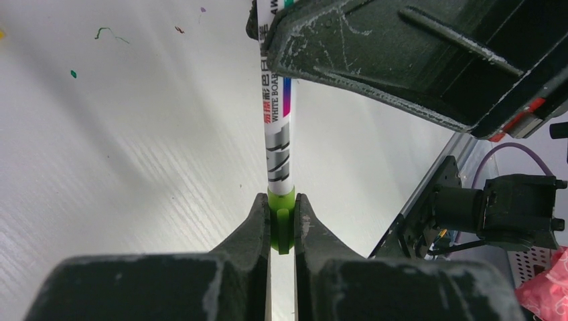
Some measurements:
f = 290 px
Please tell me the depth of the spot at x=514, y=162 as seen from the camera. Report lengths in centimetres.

62 centimetres

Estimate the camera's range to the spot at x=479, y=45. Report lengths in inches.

3 inches

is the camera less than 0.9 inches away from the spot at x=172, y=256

nope

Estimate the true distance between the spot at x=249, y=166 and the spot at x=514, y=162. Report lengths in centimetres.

65 centimetres

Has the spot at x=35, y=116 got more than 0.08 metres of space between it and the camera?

yep

